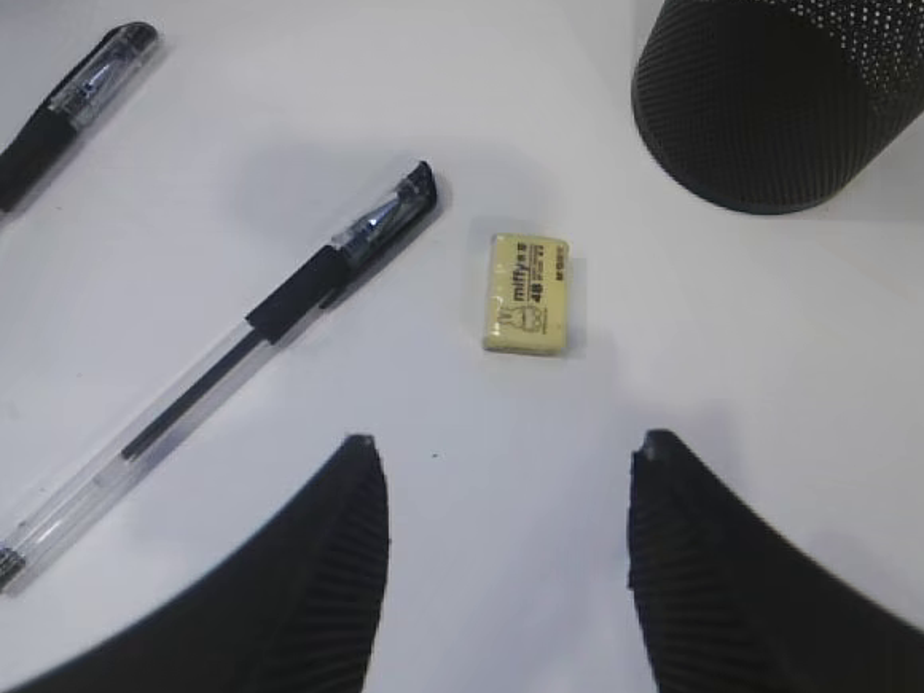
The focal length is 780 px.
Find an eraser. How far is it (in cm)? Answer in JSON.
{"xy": [529, 295], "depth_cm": 21.4}
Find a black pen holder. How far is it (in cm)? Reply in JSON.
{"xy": [797, 69], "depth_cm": 18.8}
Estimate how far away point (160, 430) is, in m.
0.198
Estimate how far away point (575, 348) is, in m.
0.223
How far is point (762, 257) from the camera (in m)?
0.241
